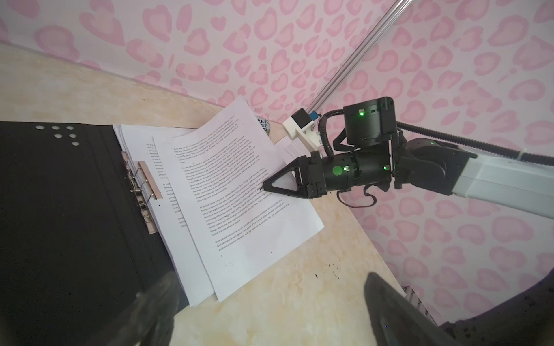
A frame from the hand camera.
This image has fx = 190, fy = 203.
ok so the spot at x=103, y=207 and the spot at x=428, y=42, which one is further away from the camera in this shot
(A) the spot at x=428, y=42
(B) the spot at x=103, y=207
-> A
Does the spot at x=126, y=138 or the metal spine clip @ x=146, y=182 sit farther from the camera?
(A) the spot at x=126, y=138
(B) the metal spine clip @ x=146, y=182
-> A
How much farther off is the spot at x=188, y=185 than the spot at x=94, y=193?
(A) 16.2 cm
(B) 27.7 cm
(C) 9.5 cm
-> C
how far away is the spot at x=61, y=80 from the camera in this shot
(A) 55.3 cm
(B) 33.4 cm
-> B
